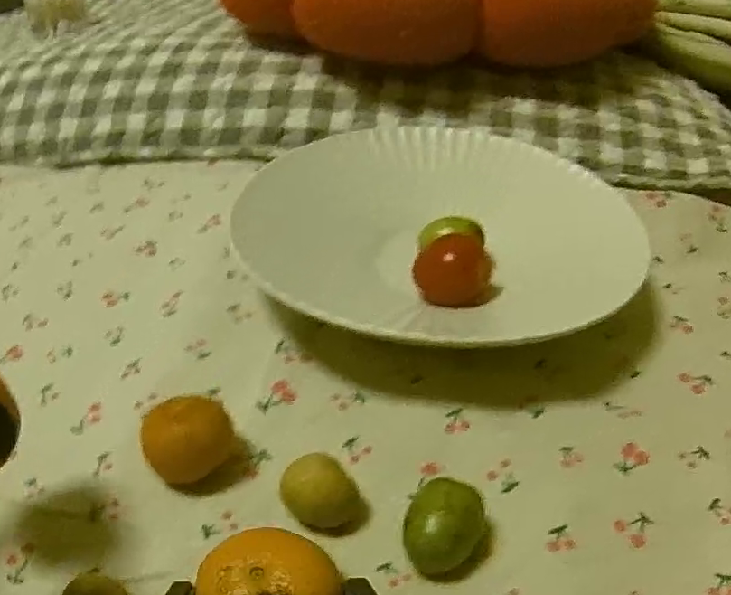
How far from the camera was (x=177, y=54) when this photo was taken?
0.507m

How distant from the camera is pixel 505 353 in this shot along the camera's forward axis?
0.311 meters

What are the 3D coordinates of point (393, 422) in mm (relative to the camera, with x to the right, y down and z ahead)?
(12, 51, 276)

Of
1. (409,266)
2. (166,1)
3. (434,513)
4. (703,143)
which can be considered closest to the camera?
(434,513)

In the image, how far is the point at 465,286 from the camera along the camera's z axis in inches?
12.54

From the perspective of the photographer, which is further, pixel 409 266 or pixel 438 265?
pixel 409 266

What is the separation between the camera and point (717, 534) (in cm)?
22.7

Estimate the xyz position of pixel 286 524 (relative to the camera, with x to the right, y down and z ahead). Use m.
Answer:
(-0.028, 0.082, 0.235)

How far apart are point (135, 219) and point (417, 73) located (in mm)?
226

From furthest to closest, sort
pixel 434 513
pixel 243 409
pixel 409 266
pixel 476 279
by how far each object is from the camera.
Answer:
pixel 409 266 > pixel 476 279 > pixel 243 409 > pixel 434 513

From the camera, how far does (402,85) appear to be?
47.3cm

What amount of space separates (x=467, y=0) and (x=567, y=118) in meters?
0.105

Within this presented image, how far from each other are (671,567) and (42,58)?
602mm

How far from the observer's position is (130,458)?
10.20 inches

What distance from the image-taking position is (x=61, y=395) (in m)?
0.295

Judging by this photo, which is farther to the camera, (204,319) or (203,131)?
(203,131)

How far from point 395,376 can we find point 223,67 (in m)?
0.311

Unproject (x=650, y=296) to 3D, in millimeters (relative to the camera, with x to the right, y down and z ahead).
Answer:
(158, -6, 353)

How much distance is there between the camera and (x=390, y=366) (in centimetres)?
30.2

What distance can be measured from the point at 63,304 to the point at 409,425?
0.208 meters

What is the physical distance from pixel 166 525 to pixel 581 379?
0.192 m

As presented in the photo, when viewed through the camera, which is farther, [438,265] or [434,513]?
[438,265]

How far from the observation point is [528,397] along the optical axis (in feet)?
0.939
